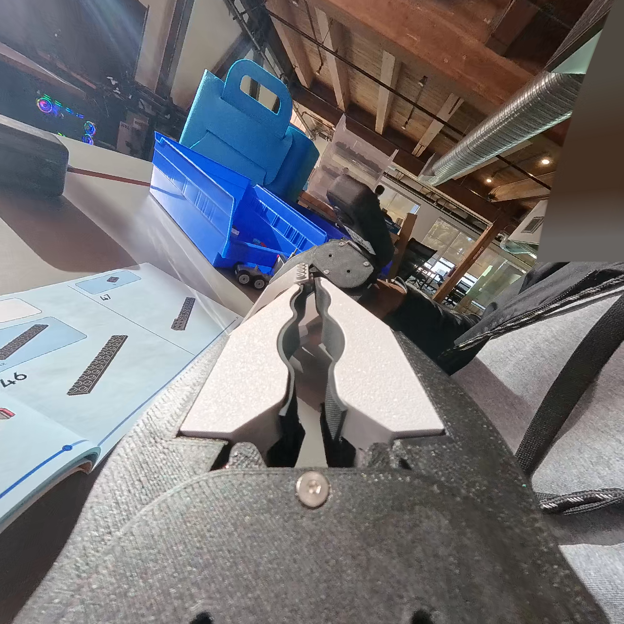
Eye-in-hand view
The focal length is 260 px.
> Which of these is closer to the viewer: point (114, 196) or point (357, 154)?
point (114, 196)
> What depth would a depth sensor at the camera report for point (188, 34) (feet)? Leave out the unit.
13.3
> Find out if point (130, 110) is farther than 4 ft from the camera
yep
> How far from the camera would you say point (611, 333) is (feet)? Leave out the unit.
0.5
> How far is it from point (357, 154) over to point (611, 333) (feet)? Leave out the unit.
6.3
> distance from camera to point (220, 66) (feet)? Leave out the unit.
16.0
